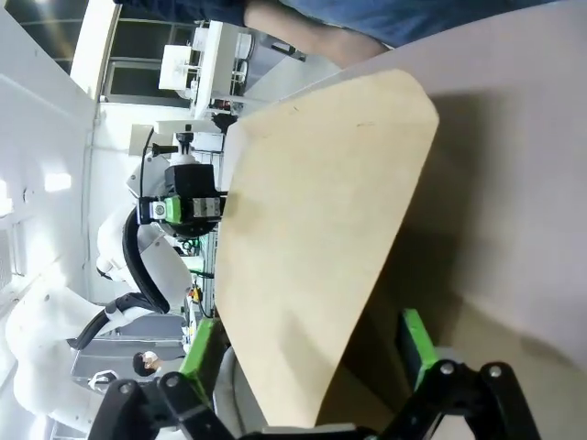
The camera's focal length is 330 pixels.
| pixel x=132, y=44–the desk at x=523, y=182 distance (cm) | 643.4 |
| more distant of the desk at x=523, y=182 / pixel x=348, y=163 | pixel x=348, y=163 |
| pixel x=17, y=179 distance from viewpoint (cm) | 242.8 |
